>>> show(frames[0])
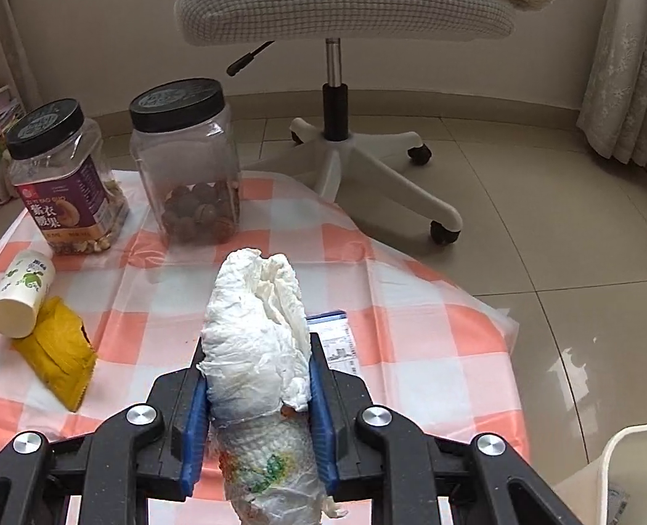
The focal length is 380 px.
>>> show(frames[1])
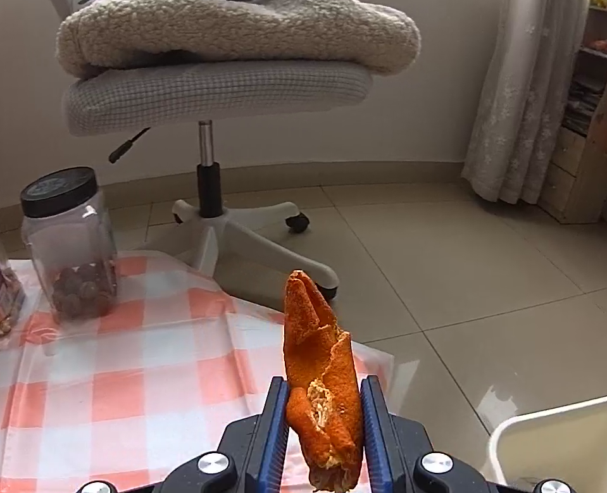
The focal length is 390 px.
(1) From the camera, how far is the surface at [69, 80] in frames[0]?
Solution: Looks like 0.983 m.
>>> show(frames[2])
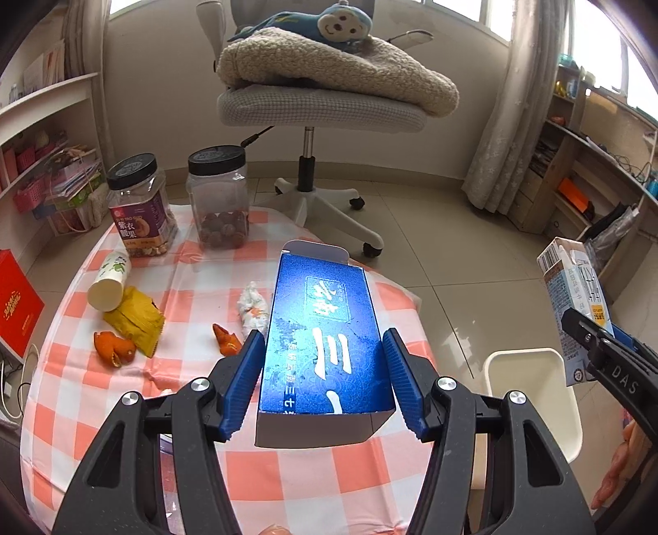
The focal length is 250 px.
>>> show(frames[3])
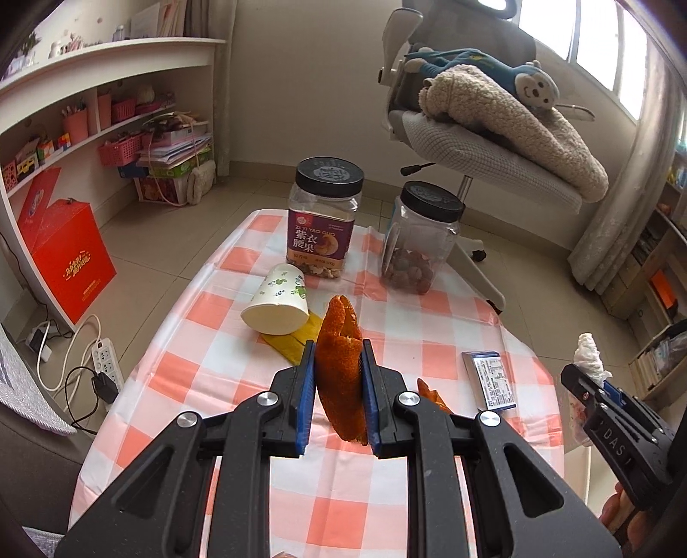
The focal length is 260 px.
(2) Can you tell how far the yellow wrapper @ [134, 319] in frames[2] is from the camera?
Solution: It's 0.269 m away.
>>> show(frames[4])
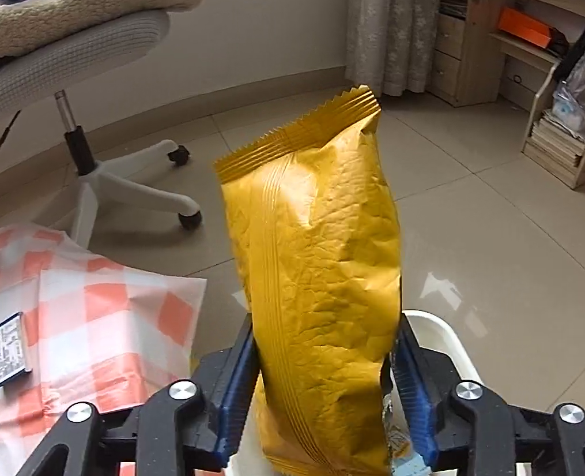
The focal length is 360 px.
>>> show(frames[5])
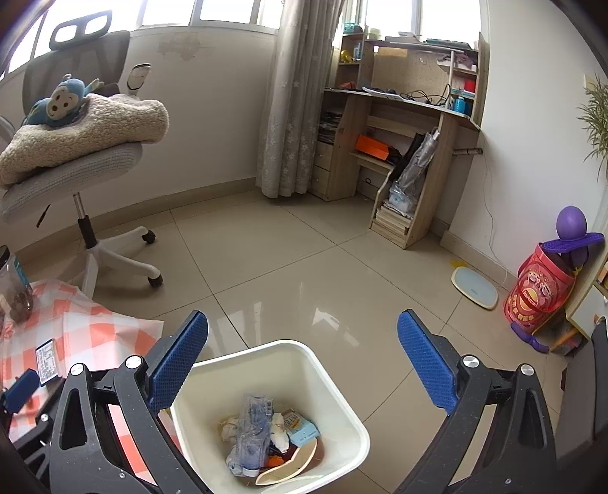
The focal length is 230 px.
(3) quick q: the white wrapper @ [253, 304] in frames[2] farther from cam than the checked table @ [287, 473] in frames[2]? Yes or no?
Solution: Yes.
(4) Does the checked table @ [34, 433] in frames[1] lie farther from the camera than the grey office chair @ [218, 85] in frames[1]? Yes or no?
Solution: No.
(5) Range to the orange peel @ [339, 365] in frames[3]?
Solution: Around 0.098 m.
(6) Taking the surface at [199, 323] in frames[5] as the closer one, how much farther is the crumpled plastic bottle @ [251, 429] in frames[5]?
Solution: The gap is 0.240 m.
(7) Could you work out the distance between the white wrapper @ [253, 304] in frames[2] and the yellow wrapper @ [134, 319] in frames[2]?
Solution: Roughly 0.174 m in a straight line.
